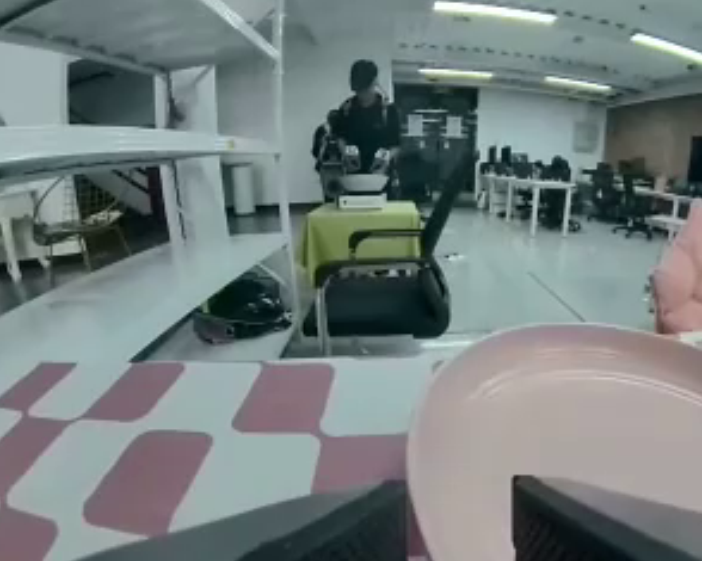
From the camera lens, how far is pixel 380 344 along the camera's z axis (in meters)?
1.824

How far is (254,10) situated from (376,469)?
4856 mm

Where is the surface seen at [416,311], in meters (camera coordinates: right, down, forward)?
(0.212, 0.101, 1.169)

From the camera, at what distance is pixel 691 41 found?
9.222 feet

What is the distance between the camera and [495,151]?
514.2 centimetres

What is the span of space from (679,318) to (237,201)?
205.68 inches

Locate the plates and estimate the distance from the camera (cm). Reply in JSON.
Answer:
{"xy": [655, 426], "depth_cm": 13.1}

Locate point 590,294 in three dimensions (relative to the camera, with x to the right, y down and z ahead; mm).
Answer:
(1813, 86, 2338)

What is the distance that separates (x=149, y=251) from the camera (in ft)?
5.303

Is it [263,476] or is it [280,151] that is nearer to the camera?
[263,476]

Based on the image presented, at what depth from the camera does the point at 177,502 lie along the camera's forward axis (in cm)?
18.1

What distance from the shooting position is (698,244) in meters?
1.072

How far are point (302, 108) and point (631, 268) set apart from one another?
15.204 ft

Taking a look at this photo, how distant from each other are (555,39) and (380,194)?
161.52 inches

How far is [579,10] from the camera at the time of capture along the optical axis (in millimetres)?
3097

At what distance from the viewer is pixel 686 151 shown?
3.574 meters

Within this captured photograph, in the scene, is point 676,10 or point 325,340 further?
point 676,10

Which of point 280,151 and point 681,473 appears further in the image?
point 280,151
